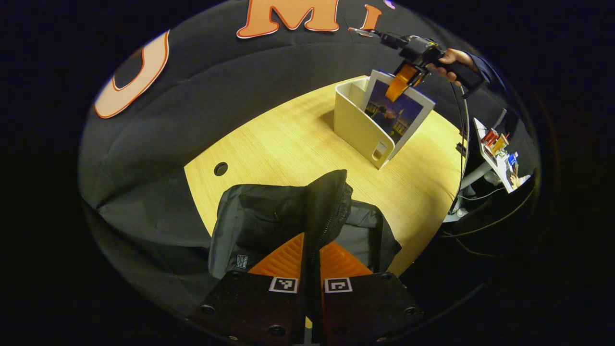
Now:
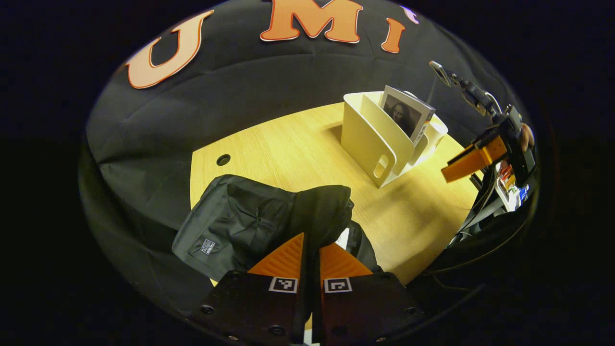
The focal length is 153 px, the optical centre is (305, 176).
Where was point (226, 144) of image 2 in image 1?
[217, 151]
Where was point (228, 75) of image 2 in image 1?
[206, 80]
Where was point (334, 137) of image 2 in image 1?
[326, 125]
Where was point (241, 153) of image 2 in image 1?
[237, 157]
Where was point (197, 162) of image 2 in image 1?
[192, 177]
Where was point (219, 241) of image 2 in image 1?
[251, 253]
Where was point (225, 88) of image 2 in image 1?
[204, 94]
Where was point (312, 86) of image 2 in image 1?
[292, 76]
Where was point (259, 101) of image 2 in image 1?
[242, 100]
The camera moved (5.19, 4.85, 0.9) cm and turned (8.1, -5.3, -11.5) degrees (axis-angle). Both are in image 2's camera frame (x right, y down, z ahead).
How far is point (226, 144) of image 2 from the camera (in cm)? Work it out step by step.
In image 1: (217, 151)
Lens distortion: too large to triangulate
Depth by eye ≈ 54.4 cm
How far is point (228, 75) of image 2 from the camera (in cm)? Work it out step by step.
In image 1: (206, 80)
Lens distortion: too large to triangulate
Depth by eye ≈ 32.9 cm
